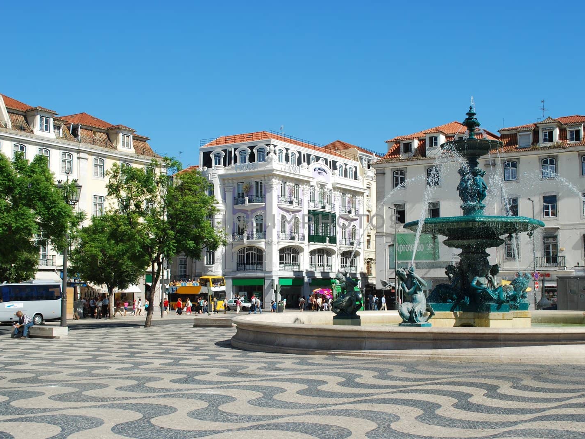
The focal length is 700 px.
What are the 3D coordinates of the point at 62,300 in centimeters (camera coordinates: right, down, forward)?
(-726, 256, 2214)

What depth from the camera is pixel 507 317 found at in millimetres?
15167

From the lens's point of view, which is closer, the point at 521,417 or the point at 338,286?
the point at 521,417

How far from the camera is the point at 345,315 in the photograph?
601 inches

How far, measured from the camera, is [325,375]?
32.9 ft

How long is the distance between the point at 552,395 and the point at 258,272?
155 ft

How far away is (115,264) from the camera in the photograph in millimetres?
37209

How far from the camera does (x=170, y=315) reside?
43458 millimetres

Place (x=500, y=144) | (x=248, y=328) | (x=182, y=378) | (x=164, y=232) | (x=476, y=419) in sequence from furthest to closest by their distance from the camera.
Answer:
(x=164, y=232) → (x=500, y=144) → (x=248, y=328) → (x=182, y=378) → (x=476, y=419)

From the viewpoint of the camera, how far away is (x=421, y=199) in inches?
1820

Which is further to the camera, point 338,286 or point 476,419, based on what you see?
point 338,286

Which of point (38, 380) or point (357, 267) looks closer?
point (38, 380)

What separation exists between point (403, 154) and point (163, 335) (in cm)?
2881

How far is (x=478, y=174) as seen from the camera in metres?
16.8

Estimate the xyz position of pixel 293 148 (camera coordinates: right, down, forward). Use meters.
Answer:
(0.05, -5.87, 58.04)

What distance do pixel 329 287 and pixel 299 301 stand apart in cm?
910

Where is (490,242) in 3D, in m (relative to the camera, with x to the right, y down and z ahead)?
(4.59, 0.52, 16.09)

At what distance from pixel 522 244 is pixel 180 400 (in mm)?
38010

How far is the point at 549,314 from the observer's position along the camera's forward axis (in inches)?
746

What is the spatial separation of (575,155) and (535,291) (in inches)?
396

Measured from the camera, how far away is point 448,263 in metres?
45.0

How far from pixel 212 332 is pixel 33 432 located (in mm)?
16095

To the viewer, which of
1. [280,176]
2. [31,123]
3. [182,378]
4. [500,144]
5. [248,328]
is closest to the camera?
[182,378]
